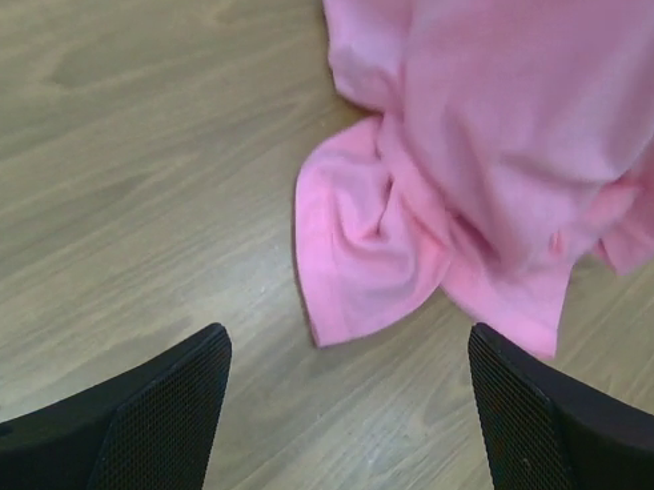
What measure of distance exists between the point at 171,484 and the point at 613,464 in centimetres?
8.6

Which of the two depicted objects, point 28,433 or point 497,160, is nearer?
point 28,433

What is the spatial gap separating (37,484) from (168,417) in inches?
1.60

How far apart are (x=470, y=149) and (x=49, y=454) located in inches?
11.39

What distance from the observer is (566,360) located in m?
0.352

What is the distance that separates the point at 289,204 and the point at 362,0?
150 millimetres

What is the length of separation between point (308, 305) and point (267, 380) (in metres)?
0.048

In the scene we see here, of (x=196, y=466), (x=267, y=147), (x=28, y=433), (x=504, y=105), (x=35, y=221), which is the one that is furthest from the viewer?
(x=267, y=147)

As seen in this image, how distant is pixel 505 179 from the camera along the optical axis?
1.002 feet

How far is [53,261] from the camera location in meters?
0.270

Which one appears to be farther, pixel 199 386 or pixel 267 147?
pixel 267 147

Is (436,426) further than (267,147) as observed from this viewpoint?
No

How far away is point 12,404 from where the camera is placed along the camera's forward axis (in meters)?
0.245

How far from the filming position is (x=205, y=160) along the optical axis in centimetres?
31.3

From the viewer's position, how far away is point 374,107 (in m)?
0.360

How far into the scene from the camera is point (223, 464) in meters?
0.264

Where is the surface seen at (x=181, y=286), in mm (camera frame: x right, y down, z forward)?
(-78, 23, 286)

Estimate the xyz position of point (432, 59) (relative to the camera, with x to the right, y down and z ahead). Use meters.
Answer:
(0.065, -0.113, 0.320)

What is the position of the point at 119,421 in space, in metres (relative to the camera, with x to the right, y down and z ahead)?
(-0.034, 0.029, 0.087)

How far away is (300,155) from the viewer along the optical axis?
0.335 metres

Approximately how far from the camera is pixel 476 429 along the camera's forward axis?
31.4 centimetres

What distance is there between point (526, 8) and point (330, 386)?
0.235 meters

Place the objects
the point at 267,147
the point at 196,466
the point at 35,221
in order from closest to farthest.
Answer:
1. the point at 196,466
2. the point at 35,221
3. the point at 267,147
